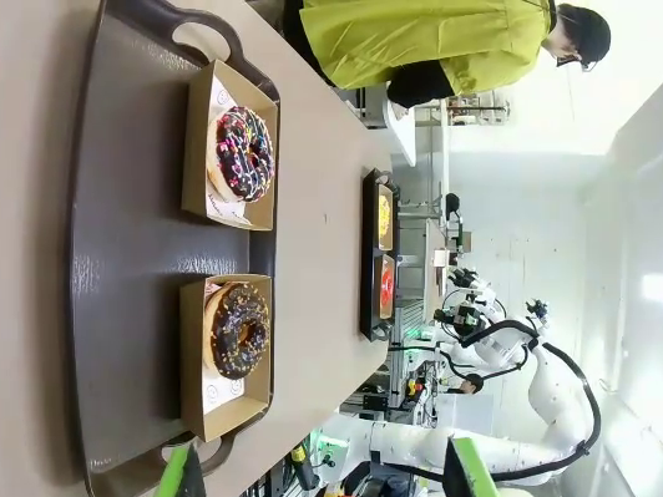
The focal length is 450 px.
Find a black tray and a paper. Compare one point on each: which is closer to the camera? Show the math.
Black tray: pixel (376, 329), depth ~ 103.1 cm
Paper: pixel (222, 102), depth ~ 39.0 cm
Compare the depths: 39.0 < 103.1
Closer to the camera: paper
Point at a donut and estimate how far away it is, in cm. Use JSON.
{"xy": [241, 165], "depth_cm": 39.2}
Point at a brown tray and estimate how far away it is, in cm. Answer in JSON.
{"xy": [138, 248], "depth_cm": 33.4}
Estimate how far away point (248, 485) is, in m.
0.522
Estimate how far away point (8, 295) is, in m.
0.228
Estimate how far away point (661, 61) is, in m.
2.492
